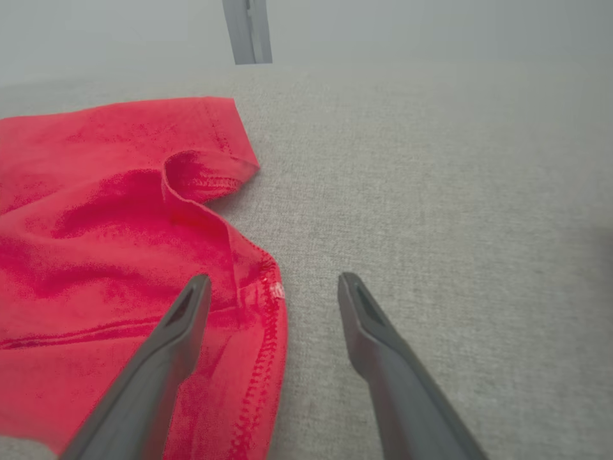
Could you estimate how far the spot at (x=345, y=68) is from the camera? 0.283 m
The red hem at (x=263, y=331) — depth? 0.107 m
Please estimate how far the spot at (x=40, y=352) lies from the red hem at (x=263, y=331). 0.076 m
